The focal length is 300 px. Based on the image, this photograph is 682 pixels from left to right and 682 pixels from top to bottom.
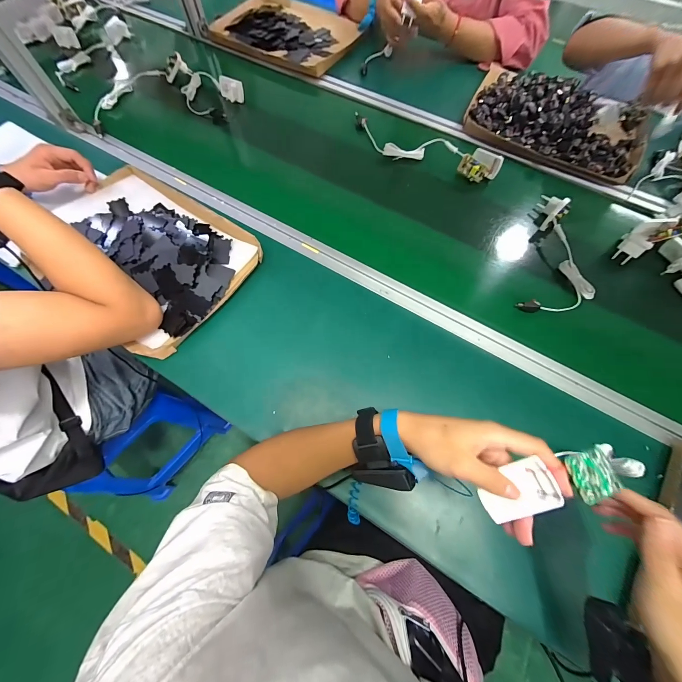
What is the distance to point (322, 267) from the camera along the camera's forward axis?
1.747 ft

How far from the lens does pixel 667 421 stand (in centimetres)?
42.7

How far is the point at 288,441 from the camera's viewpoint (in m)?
0.359

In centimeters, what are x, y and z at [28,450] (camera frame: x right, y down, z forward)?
(-53.2, 18.7, 51.0)

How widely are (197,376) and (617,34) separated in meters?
0.986

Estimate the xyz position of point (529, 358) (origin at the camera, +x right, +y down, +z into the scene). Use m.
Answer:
(0.294, 0.027, 0.467)

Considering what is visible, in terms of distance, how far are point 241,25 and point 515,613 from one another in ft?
4.490

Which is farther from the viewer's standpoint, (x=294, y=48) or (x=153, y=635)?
(x=294, y=48)

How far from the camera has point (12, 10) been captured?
84.1 centimetres

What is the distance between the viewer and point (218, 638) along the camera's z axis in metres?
0.197

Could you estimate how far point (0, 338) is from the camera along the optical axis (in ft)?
1.069

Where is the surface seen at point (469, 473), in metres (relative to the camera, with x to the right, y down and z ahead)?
(0.113, 0.116, 0.263)

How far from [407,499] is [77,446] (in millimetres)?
629

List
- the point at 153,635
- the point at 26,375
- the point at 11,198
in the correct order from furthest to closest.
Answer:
the point at 26,375, the point at 11,198, the point at 153,635

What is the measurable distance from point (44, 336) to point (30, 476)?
1.321 feet

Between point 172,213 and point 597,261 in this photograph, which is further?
point 597,261

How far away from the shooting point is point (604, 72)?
0.800 m

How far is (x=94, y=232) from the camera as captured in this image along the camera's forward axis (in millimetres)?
538

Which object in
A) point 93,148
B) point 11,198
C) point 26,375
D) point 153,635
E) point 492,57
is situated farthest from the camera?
point 492,57

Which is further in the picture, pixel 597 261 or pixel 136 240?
pixel 597 261

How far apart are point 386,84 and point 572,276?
0.680m

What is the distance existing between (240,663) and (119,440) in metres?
0.707

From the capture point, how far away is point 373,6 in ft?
2.604
